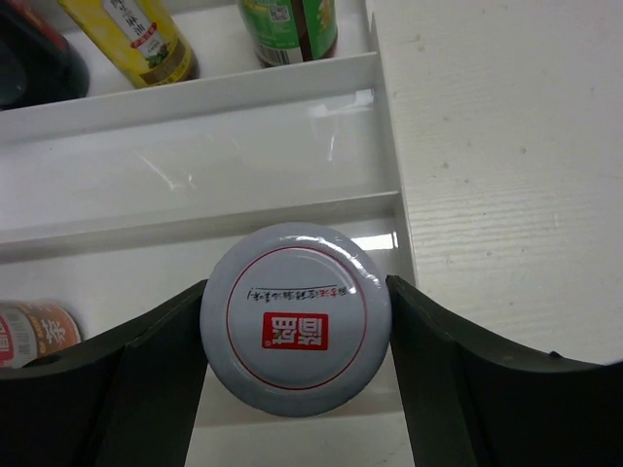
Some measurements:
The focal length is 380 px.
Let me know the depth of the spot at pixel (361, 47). 9.6in or so.
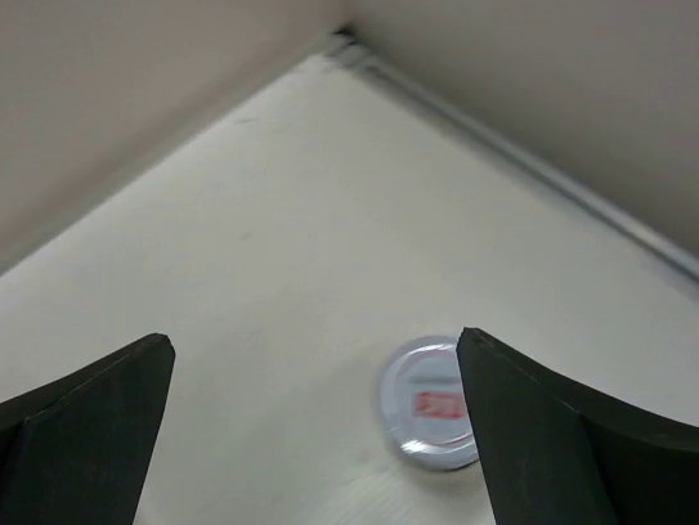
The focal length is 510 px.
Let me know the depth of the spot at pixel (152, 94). 18.7in or so.
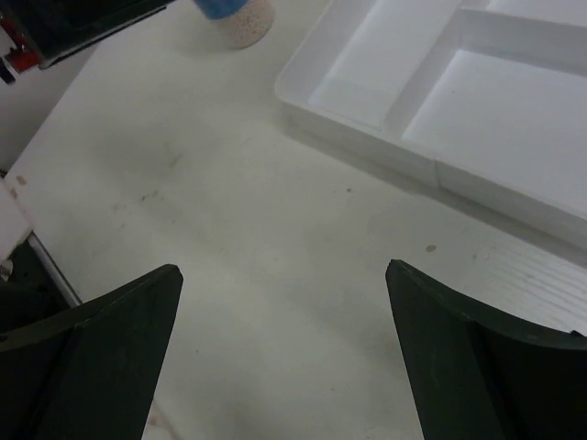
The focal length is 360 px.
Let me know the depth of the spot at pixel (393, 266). 5.6in or so.
